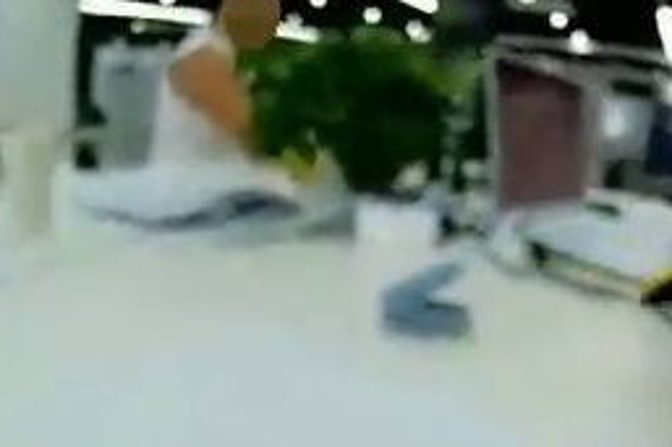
Sanity check: how long is the plant @ 362,98 really? Use mm.
279

Which sits closer to the camera, the monitor @ 542,126 or the plant @ 362,98, in this frame?
plant

Work out how far the blue punch @ 414,314 is from the camera's viewpoint. Use mm.
430

